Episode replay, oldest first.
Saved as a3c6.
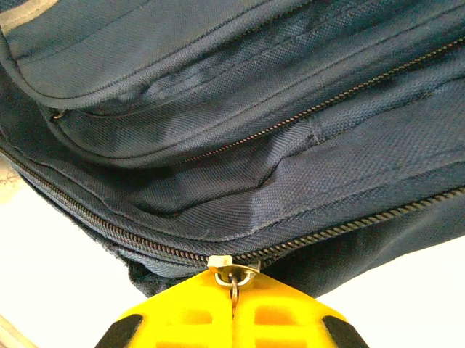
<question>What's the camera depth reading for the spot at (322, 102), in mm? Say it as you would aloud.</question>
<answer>ninety-two millimetres</answer>
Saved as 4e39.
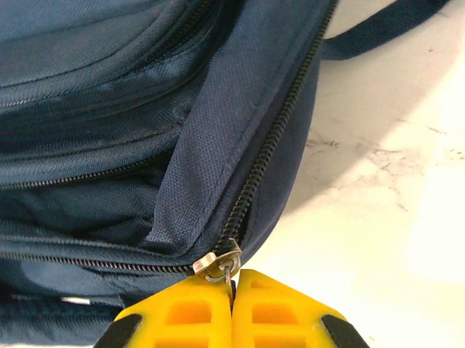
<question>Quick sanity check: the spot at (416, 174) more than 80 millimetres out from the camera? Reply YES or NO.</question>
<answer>YES</answer>
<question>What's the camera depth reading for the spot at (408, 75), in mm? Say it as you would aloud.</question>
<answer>one hundred sixty millimetres</answer>
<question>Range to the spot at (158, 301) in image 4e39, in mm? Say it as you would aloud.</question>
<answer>seventy millimetres</answer>
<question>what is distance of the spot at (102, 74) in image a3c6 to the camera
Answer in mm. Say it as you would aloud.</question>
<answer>one hundred eighteen millimetres</answer>
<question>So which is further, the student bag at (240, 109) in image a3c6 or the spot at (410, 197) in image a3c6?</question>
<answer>the student bag at (240, 109) in image a3c6</answer>
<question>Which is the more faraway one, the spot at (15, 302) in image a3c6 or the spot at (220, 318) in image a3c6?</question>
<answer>the spot at (15, 302) in image a3c6</answer>
